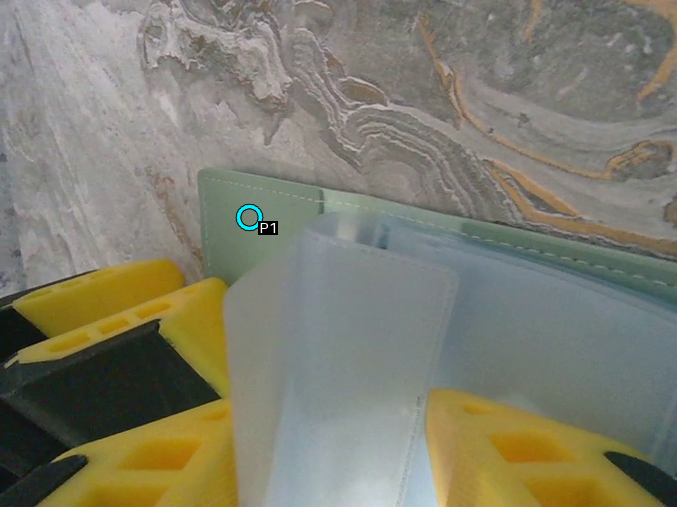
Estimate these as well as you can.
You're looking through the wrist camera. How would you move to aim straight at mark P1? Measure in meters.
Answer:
Translate 0.034 m to the left and 0.019 m up.
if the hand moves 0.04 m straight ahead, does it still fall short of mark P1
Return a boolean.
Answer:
True
